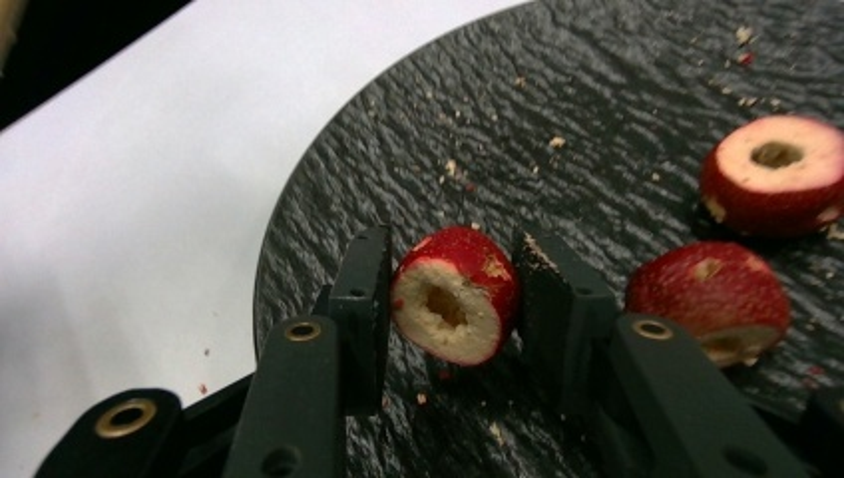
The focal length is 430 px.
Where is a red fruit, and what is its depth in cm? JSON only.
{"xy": [454, 287], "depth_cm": 8.4}
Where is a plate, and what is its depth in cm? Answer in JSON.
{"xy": [546, 122], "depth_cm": 15.7}
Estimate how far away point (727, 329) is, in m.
0.08
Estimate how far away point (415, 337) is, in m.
0.09
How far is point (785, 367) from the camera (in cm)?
9.6
